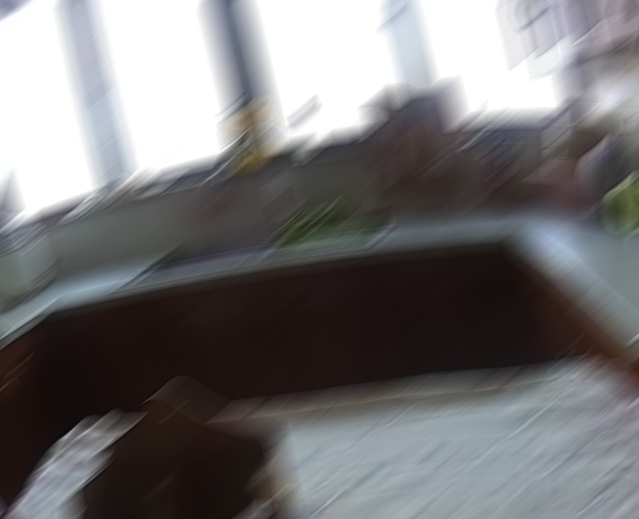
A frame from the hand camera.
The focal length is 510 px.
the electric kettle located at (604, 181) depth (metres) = 1.27
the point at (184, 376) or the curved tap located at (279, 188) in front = point at (184, 376)
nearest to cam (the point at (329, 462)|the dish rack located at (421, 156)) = point at (329, 462)
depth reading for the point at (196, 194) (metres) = 1.90
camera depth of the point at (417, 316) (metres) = 1.37
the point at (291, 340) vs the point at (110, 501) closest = point at (110, 501)
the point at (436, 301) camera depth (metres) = 1.35
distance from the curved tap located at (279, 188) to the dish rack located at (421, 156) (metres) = 0.49
